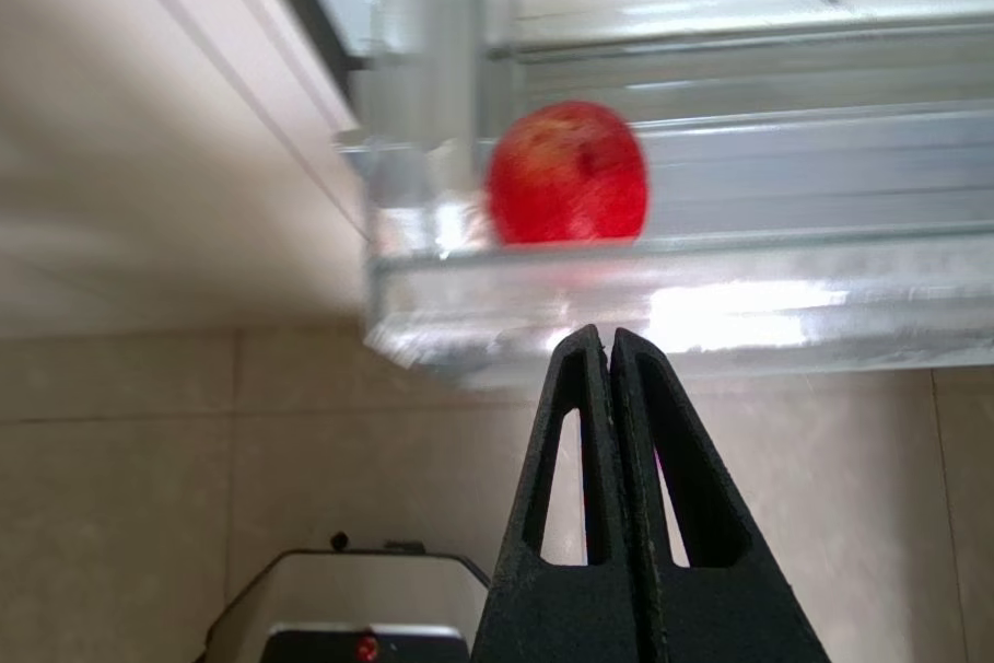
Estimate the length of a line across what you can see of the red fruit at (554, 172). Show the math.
Physical span ≈ 7.2 cm
Edge pixels: (487, 176), (648, 168)
Span in pixels = √((648 - 487)² + (176 - 168)²) = 161 px
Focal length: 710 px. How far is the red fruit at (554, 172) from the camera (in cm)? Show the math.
Distance from the camera = focal length · physical span / span in pixels = 710 · 7.2 / 161 = 31.8 cm
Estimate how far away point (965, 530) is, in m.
1.139
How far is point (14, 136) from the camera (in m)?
0.582
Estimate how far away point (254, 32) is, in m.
0.479
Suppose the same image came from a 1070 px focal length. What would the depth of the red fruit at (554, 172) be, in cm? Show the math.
Distance from the camera = focal length · physical span / span in pixels = 1070 · 7.2 / 161 = 47.9 cm
